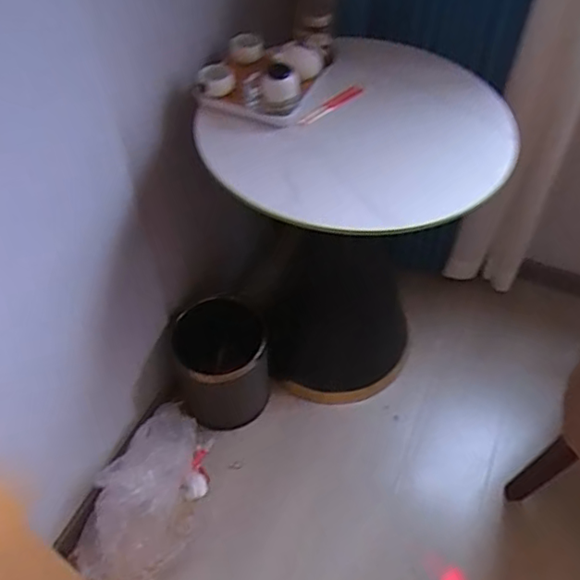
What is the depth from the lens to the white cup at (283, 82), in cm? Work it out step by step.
Edges: (280, 62), (280, 106)
Physical span parallel to the image plane ≈ 7.9 cm
Span in the image = 106 − 62 = 44 px
Focal length ≈ 560 px
Distance = focal length × physical span ÷ span in the image = 560 × 7.9 ÷ 44 = 100.5 cm
